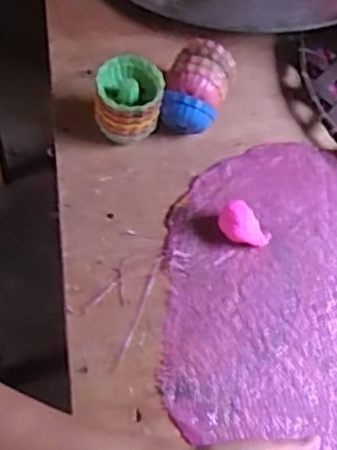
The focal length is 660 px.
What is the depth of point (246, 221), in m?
0.595
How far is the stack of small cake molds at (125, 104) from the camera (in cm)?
64.7
